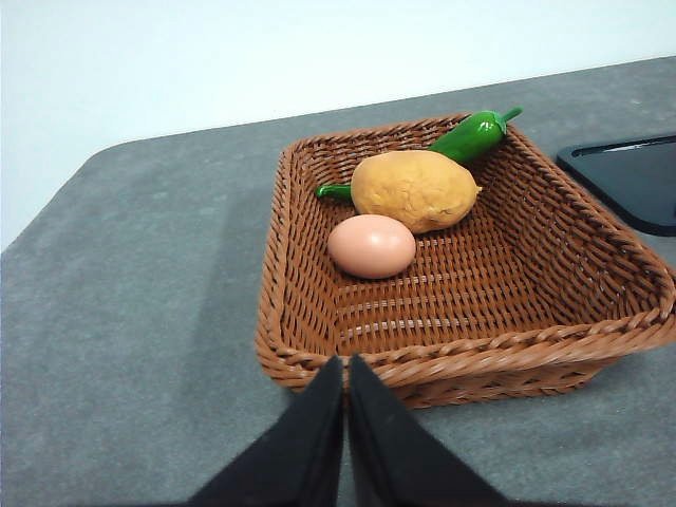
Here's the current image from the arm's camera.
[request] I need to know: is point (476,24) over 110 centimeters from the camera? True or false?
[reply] false
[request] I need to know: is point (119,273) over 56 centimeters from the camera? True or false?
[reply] false
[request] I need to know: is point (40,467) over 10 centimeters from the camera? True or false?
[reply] true
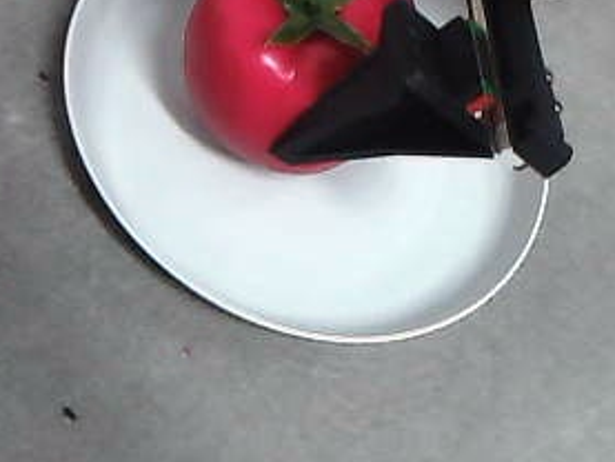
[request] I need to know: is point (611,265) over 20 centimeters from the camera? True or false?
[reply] true
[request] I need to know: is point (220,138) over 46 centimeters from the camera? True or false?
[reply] false
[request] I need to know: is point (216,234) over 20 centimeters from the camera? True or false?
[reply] true
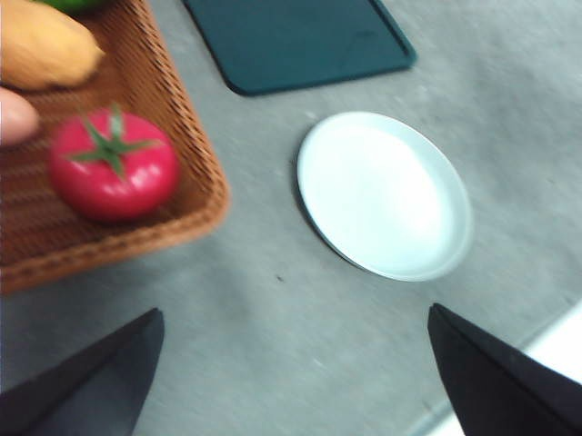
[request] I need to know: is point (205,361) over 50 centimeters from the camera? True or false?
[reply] false
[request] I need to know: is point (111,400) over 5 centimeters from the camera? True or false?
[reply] true
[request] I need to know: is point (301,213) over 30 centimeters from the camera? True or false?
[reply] true
